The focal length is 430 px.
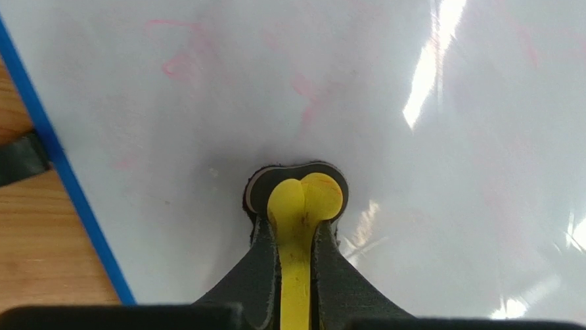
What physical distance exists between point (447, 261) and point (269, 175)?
0.10 meters

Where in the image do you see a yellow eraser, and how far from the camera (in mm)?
(305,197), 134 mm

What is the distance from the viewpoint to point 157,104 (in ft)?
0.50

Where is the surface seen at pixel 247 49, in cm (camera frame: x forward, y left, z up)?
(15.0, 1.6, 4.0)

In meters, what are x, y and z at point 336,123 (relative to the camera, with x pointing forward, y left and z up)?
(0.160, -0.016, 0.015)

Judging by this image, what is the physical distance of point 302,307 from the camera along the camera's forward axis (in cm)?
13.3

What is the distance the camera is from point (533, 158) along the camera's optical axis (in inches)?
6.65

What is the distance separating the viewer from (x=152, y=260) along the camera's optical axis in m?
0.17

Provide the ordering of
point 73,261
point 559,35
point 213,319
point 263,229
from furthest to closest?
point 73,261, point 559,35, point 263,229, point 213,319

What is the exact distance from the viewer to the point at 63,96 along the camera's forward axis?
14.9 centimetres

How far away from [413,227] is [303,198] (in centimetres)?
6.6

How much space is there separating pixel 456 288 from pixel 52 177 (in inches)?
6.98

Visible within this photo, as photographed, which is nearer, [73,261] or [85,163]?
[85,163]

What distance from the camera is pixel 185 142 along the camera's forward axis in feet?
0.52

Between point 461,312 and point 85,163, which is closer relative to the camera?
point 85,163

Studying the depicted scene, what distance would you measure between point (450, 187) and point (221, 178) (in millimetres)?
92

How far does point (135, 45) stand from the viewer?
0.14 metres

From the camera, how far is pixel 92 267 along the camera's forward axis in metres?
0.18
